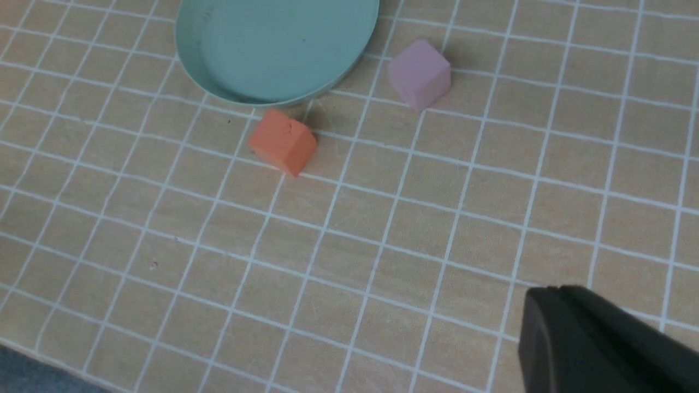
Question: In this picture, how far from the camera is the spot at (x=306, y=245), in inches? Round it. Number only.
Answer: 15

Question: Checking: how far is the spot at (x=509, y=275) from my camera right now, in inches? Round it. Number only.
Answer: 14

Question: How far is the spot at (x=89, y=170) from me, looking through this camera, in inches? Round it. Number only.
Answer: 17

Question: Find the depth of the spot at (x=307, y=109). Answer in inches. Round it. Number only.
Answer: 17

Question: Along the viewing direction, how far away is the spot at (x=250, y=263), in inches? Round it. Number only.
Answer: 15

